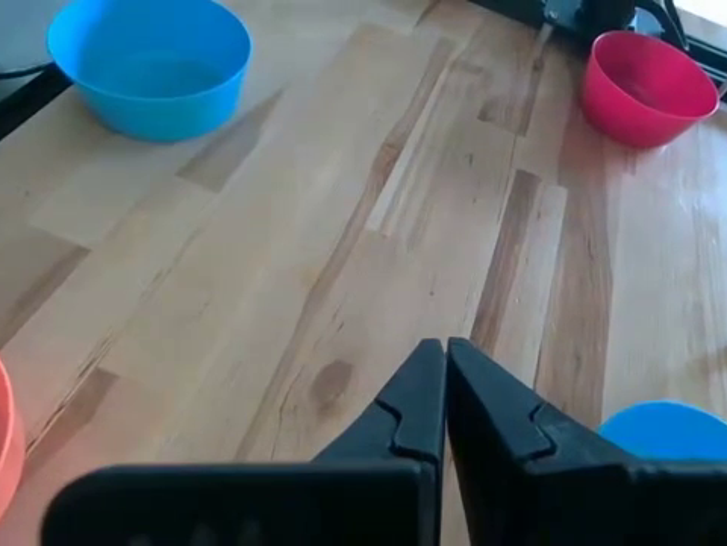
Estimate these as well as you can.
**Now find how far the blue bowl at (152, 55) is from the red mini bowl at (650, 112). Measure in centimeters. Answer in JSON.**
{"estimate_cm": 38.9}

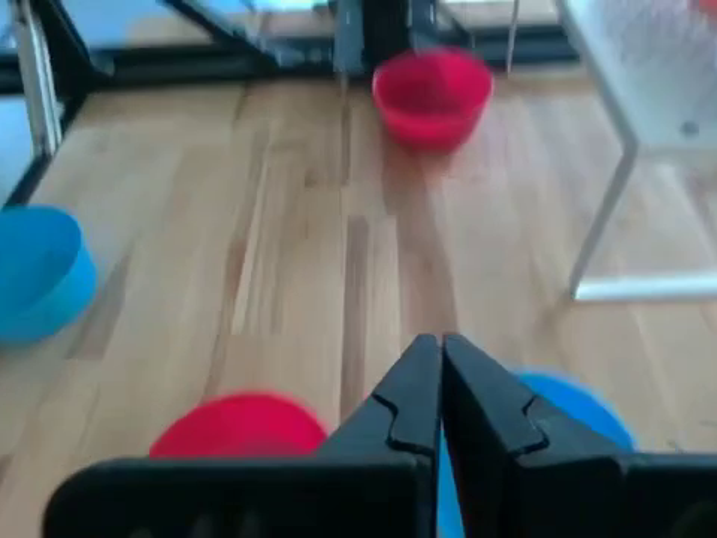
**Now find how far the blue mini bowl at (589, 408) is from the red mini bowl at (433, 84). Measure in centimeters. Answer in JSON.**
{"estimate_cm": 37.4}

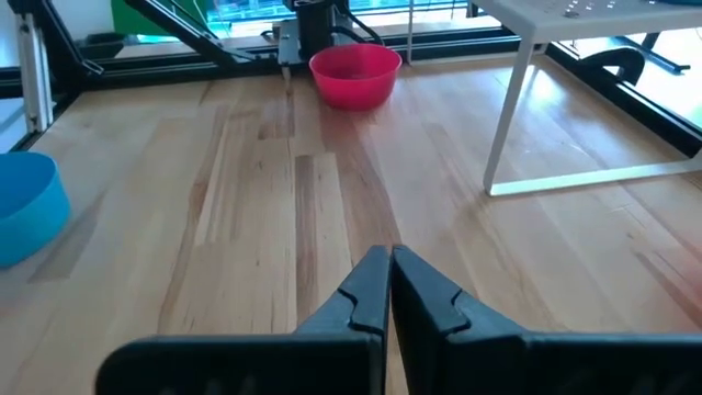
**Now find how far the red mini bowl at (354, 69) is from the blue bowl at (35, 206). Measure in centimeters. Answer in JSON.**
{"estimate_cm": 39.0}

